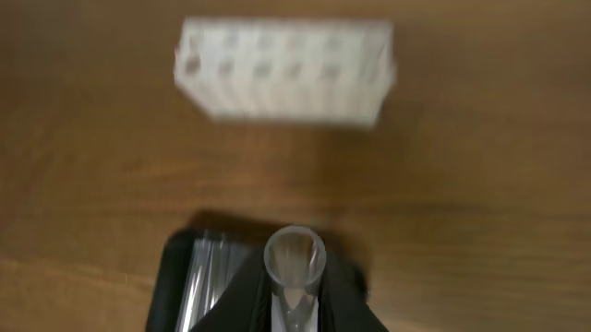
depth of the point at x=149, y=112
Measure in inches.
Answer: About 15.0 inches
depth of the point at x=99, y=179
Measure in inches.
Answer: About 14.3 inches
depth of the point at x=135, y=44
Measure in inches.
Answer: About 16.2 inches
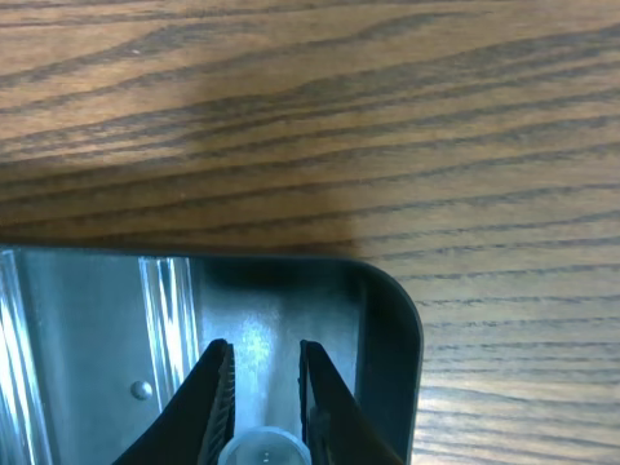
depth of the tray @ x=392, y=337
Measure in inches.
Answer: About 5.9 inches
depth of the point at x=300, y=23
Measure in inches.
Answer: About 5.5 inches
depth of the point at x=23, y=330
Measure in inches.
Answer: About 6.0 inches
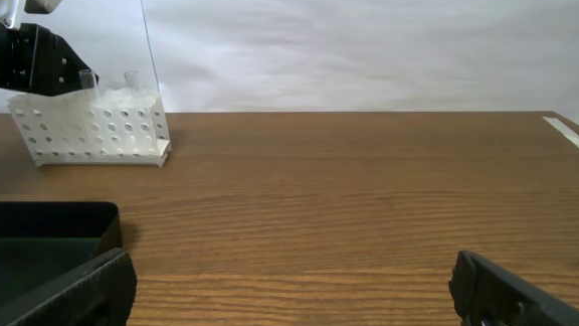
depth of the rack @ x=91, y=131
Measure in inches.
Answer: About 17.0 inches
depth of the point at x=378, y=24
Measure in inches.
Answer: About 22.1 inches
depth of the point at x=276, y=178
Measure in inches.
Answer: About 17.4 inches
